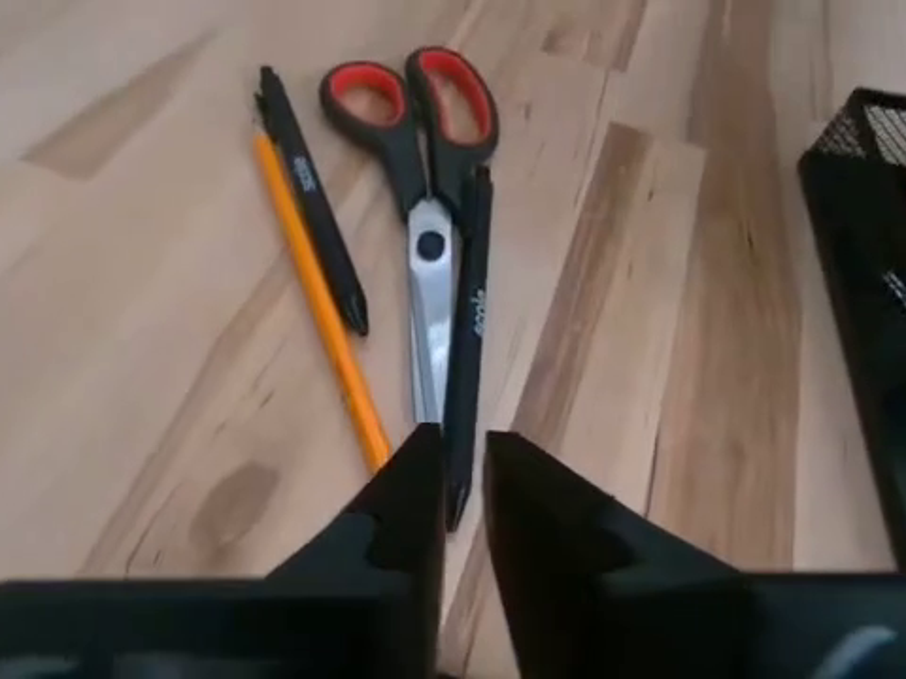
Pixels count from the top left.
- gap fingertips the pencil at 372,440: 3.0 in
- distance from camera to the black pen at 280,123: 9.9 in
- the black pen at 280,123 side-to-side offset relative to the gripper: left 2.6 in
- wrist cam up-down from the gripper's centerline to the black pen at 280,123: up 2.0 in
